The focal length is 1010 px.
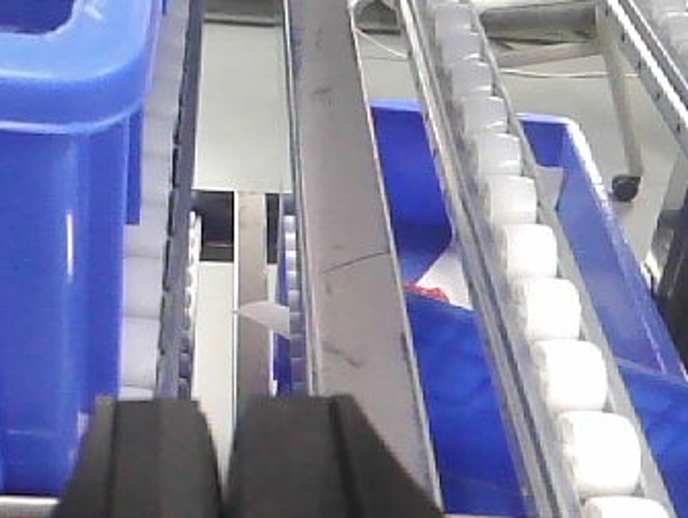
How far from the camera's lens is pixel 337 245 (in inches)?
14.79

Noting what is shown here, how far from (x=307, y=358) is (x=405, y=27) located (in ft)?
1.146

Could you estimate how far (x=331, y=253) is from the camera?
0.372 meters

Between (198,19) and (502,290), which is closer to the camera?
(502,290)

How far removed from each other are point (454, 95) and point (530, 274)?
0.152 meters

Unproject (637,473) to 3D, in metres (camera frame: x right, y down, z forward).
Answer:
(0.097, 0.071, 0.362)

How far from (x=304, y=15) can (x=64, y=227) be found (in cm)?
29.8

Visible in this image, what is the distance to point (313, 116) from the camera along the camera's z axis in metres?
0.438

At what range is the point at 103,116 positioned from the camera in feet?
0.697

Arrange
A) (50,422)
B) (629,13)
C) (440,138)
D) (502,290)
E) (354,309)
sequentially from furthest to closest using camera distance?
1. (629,13)
2. (440,138)
3. (502,290)
4. (354,309)
5. (50,422)

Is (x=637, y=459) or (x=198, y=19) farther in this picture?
(x=198, y=19)

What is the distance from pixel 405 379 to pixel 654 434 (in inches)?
23.50

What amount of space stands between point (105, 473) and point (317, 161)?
1.059 ft

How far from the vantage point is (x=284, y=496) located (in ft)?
0.315

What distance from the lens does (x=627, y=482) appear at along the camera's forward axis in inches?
14.14

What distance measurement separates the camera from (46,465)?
0.988 feet

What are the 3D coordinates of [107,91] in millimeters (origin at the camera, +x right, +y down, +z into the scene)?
(-50, -35, 208)

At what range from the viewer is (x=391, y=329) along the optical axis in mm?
348

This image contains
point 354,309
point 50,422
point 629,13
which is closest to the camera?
point 50,422

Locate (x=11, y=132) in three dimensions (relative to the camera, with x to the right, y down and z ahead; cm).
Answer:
(-7.3, -2.8, 21.6)

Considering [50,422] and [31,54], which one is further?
[50,422]

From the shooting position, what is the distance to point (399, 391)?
0.334 meters
